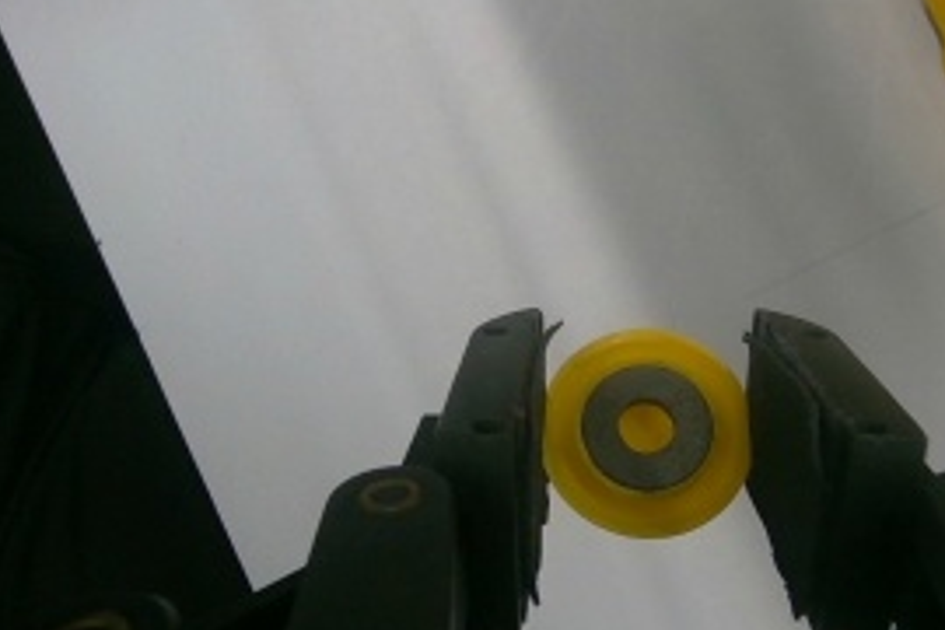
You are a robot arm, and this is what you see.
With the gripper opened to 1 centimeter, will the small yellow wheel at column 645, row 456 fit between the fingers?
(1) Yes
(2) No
2

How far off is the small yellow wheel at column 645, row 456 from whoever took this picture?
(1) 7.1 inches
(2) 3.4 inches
2

